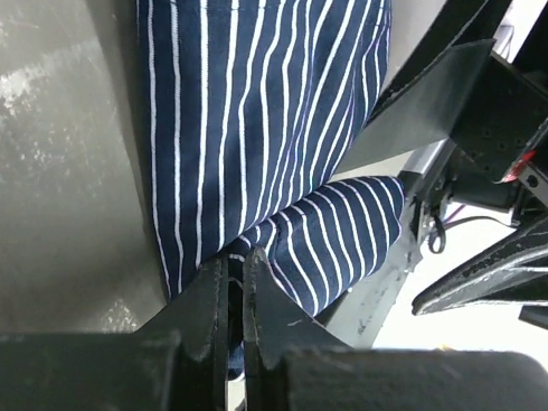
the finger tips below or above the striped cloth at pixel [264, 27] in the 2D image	below
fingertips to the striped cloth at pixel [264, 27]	7.4cm
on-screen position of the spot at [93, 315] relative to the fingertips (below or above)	below
